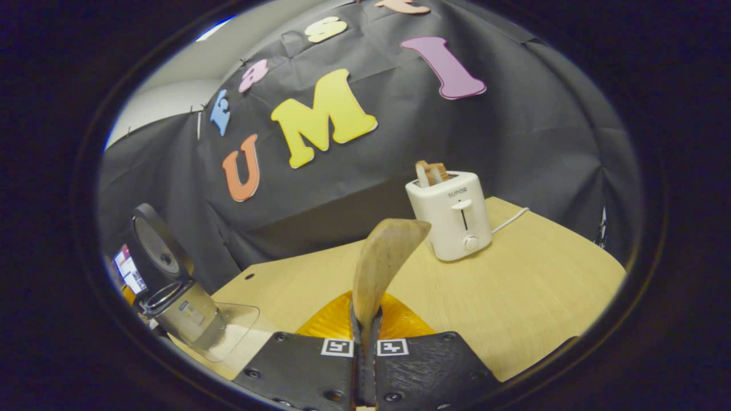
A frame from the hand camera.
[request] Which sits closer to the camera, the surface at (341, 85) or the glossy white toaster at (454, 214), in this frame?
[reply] the glossy white toaster at (454, 214)
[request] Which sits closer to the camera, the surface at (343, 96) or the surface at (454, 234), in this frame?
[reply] the surface at (454, 234)
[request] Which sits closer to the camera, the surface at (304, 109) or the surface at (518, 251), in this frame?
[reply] the surface at (518, 251)
